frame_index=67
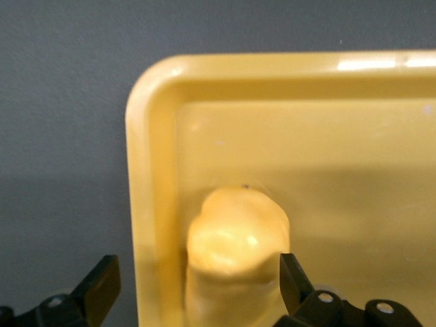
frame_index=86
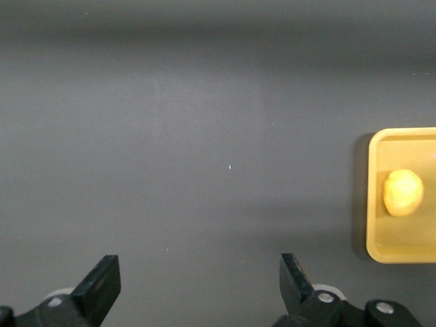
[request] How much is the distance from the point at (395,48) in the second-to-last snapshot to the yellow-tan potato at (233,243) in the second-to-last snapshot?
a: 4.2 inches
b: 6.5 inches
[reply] b
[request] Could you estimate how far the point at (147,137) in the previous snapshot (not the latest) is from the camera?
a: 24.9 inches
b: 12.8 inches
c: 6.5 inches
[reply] c
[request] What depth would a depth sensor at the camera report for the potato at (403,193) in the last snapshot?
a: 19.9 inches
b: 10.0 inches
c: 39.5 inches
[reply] a
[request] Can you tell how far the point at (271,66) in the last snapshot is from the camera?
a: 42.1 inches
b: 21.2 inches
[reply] b
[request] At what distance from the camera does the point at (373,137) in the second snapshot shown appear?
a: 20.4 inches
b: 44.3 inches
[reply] a
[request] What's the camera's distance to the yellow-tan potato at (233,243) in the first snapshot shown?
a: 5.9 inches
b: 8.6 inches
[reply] a
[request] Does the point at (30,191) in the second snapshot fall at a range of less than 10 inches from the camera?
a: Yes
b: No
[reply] b
